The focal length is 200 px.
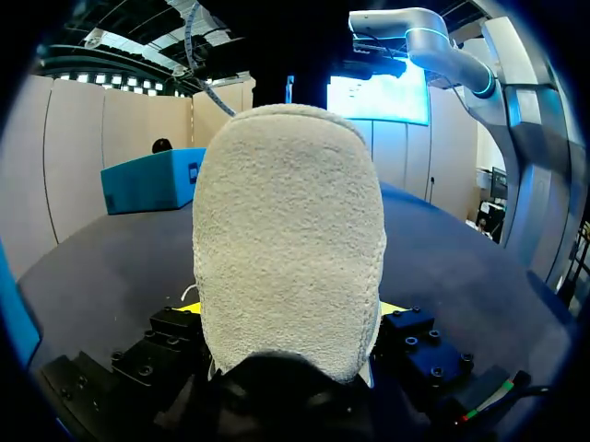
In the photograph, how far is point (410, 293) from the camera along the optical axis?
14.7 cm

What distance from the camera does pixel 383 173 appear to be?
204.8 centimetres

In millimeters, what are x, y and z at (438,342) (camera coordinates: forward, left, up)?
(47, -54, -43)

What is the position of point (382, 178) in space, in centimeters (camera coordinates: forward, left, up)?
(207.3, -103.7, 55.3)

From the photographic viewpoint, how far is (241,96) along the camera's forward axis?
6.896 ft

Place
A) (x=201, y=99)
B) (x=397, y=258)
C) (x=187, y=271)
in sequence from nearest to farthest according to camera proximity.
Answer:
(x=187, y=271), (x=397, y=258), (x=201, y=99)

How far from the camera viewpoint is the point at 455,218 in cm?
32.7

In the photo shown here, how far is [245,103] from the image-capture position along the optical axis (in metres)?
2.133

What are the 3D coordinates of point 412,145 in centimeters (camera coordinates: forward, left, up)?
(190.5, -144.7, 97.8)

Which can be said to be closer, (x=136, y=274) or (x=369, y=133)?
(x=136, y=274)

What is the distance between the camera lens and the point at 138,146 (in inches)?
65.29

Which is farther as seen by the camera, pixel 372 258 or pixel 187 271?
pixel 187 271

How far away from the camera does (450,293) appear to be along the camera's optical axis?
0.136m

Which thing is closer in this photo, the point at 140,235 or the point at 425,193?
the point at 140,235

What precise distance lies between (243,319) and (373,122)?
236.2cm

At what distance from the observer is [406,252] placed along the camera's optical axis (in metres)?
0.215

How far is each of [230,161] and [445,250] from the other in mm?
287

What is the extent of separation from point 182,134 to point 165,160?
2611 mm

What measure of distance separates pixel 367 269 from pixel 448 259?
0.227 m

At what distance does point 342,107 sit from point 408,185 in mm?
1289

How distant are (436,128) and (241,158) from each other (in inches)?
107.59

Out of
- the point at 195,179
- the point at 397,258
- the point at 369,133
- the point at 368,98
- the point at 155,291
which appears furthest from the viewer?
the point at 369,133

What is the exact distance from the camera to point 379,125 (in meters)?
1.857
